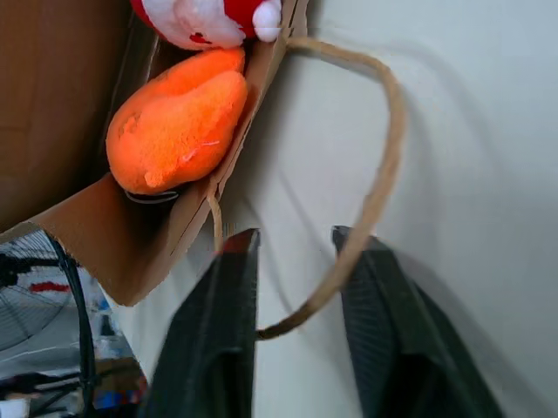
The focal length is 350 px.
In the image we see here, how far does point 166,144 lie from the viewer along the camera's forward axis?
0.473ft

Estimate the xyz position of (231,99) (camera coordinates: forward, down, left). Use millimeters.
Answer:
(141, -45, 17)

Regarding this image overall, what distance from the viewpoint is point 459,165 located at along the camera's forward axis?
8.9 centimetres

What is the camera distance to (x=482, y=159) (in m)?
0.085

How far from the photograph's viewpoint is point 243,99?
0.475 ft

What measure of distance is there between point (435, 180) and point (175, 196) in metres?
0.130

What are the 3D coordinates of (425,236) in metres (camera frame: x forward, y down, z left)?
(0.093, 0.008, -0.042)

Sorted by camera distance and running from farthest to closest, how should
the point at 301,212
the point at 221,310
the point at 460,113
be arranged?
the point at 301,212, the point at 460,113, the point at 221,310

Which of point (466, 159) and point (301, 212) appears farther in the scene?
point (301, 212)

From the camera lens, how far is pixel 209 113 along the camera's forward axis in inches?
5.57

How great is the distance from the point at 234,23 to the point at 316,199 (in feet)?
0.270

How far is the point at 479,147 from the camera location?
86 millimetres

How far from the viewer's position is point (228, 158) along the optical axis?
0.502 feet

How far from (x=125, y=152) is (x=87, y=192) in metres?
0.029

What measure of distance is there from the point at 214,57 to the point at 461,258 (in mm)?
131

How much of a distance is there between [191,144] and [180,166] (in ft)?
0.036

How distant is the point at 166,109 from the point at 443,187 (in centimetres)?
11.4

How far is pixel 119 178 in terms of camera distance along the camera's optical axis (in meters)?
0.156

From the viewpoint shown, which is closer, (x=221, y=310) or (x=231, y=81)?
(x=221, y=310)

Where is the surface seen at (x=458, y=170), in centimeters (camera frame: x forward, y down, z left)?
(8.9, -1.0, -4.9)

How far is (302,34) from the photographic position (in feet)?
0.472

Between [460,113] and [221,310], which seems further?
[460,113]

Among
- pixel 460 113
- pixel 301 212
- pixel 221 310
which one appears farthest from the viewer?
pixel 301 212
